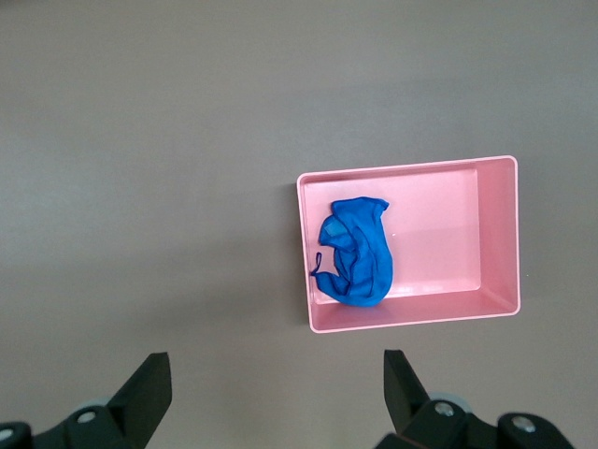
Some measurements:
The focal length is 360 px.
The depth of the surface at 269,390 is 0.67 m.
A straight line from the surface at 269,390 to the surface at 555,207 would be 0.61 m long.
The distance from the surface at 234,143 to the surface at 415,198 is 0.33 m.
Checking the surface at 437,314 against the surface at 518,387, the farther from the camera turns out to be the surface at 518,387.
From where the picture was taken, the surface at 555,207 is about 0.63 m away.
